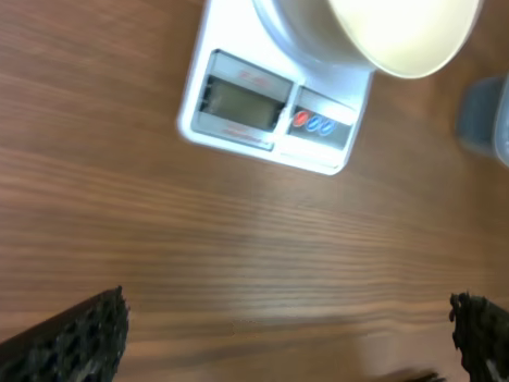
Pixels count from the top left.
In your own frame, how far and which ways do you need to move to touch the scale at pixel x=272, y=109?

To get to the scale: 1.9 cm to the left, 0.9 cm up and 19.0 cm forward.

